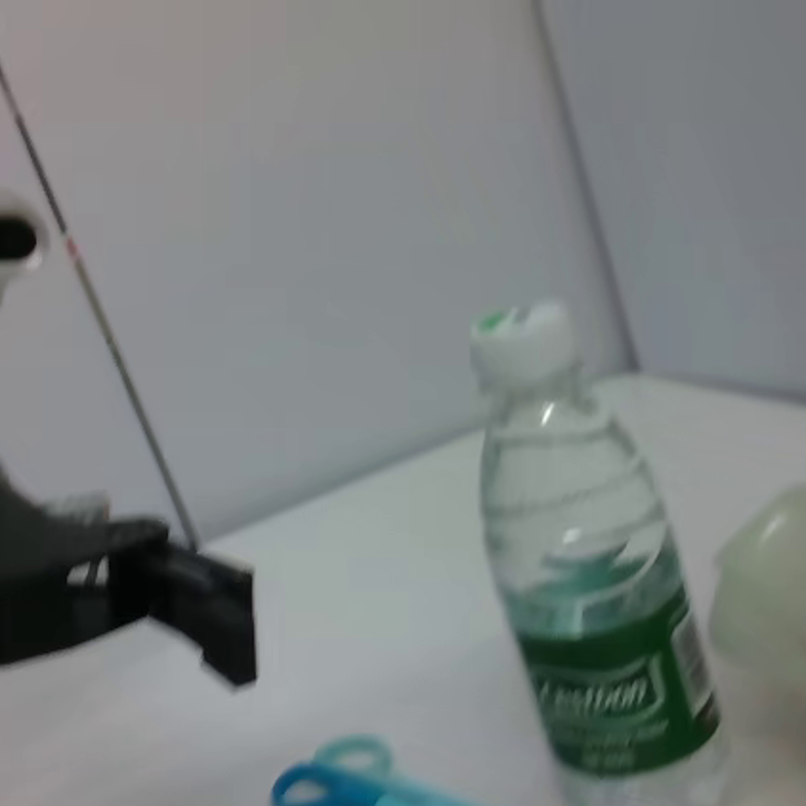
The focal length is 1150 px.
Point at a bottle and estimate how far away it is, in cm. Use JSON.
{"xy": [581, 549], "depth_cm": 34.9}
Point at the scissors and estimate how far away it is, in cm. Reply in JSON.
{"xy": [363, 787], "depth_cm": 44.6}
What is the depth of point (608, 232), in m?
0.854
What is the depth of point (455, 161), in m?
0.826
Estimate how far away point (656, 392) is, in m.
0.831
